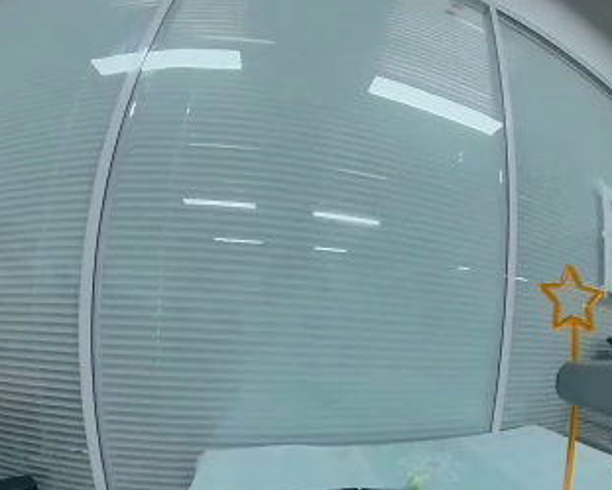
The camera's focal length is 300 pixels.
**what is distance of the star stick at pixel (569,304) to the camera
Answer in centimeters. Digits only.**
78.2

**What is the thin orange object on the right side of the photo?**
A stick with a star-shaped outline on top

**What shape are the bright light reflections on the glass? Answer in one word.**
Rectangular

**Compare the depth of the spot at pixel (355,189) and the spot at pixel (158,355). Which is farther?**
spot at pixel (355,189)

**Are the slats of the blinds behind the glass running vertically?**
No, the slats of the blinds run horizontally.

